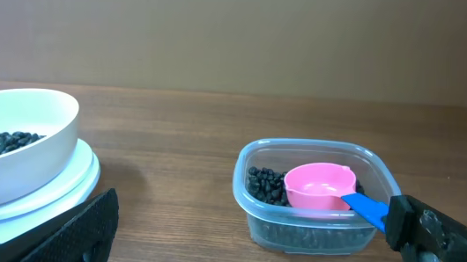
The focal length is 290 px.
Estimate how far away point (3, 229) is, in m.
0.26
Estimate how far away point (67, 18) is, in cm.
57.4
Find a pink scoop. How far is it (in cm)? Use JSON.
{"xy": [319, 182], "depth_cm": 32.4}
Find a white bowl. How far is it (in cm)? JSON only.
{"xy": [27, 111], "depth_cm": 36.1}
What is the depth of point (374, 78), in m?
0.62
